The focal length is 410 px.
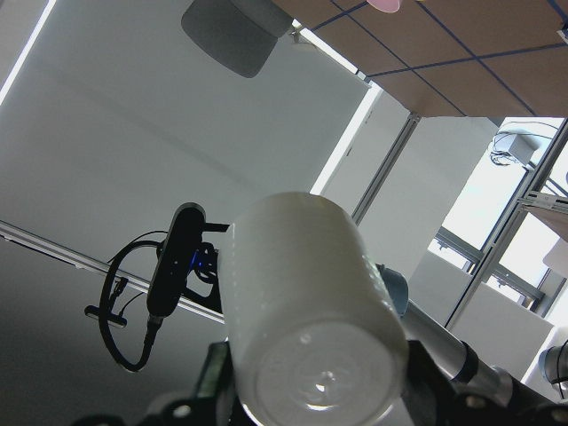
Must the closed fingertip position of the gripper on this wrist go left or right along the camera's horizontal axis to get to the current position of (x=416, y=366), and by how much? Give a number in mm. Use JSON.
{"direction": "right", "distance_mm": 31}

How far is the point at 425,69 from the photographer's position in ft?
3.480

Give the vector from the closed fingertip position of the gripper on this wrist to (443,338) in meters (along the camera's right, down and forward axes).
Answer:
(0.205, 0.120, 0.416)

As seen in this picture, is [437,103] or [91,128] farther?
[91,128]

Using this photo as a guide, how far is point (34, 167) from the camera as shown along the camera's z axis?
1959 mm

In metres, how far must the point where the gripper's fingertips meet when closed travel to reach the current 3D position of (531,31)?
0.792

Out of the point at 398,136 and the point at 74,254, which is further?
the point at 398,136

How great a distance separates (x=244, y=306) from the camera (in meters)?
0.134

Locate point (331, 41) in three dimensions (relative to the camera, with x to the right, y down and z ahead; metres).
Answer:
(0.123, -0.495, 1.200)

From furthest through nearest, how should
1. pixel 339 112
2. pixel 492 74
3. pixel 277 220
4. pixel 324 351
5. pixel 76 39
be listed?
pixel 339 112, pixel 76 39, pixel 492 74, pixel 277 220, pixel 324 351

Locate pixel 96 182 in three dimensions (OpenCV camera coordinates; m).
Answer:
(-0.966, -0.139, 2.050)

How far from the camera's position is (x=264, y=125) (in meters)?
2.215

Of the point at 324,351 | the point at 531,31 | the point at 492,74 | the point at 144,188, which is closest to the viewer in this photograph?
the point at 324,351

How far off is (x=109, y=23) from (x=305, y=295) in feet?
7.014

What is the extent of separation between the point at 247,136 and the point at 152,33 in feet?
2.182

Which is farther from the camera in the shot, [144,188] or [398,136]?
[144,188]

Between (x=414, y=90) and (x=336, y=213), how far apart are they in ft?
3.831

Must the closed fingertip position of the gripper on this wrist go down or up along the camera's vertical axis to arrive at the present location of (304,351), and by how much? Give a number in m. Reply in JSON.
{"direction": "up", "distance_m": 0.019}

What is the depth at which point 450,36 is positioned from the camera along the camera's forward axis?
86.4cm

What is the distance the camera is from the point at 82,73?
1909 millimetres

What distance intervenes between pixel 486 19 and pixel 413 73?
362mm

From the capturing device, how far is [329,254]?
139mm

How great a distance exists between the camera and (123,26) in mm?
1900

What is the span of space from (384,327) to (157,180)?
2139mm

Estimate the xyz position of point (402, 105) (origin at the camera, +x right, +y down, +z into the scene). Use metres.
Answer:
(0.384, -0.357, 1.393)

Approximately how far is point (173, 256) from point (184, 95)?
187.3 centimetres

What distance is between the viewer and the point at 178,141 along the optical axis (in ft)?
6.911
